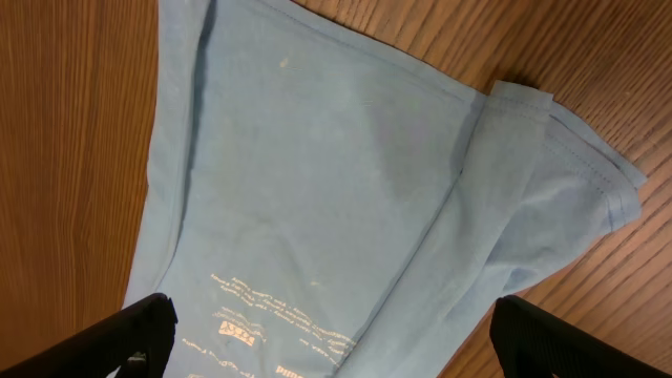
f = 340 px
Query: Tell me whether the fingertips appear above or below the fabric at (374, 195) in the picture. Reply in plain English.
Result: In the picture, the fingertips are below the fabric at (374, 195).
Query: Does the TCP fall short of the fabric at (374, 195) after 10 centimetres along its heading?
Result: Yes
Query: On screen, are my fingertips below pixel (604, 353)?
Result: No.
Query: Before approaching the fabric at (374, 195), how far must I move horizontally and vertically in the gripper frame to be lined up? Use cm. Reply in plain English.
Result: The in-plane displacement from the gripper axis to the fabric at (374, 195) amounts to 3.0 centimetres right and 3.9 centimetres down.
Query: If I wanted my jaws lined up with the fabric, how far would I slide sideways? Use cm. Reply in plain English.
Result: The left/right displacement of the fabric relative to the tool tip is 3.0 centimetres right.
